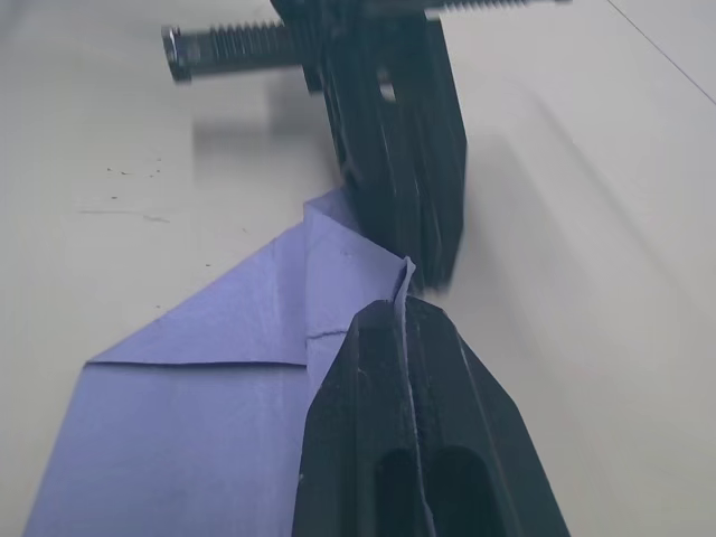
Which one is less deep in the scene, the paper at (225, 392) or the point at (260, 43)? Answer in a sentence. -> Of the point at (260, 43) and the paper at (225, 392), the one nearer the lens is the paper at (225, 392).
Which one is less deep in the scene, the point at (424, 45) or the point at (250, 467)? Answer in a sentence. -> Of the point at (250, 467) and the point at (424, 45), the one nearer the lens is the point at (250, 467).
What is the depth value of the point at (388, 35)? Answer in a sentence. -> The scene depth at the point at (388, 35) is 11.8 centimetres.
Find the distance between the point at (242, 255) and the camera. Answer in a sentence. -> The depth of the point at (242, 255) is 11.7 centimetres.
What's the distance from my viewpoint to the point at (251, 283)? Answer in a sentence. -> In camera coordinates, the point at (251, 283) has a depth of 11.2 centimetres.
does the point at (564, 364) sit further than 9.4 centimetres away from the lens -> yes
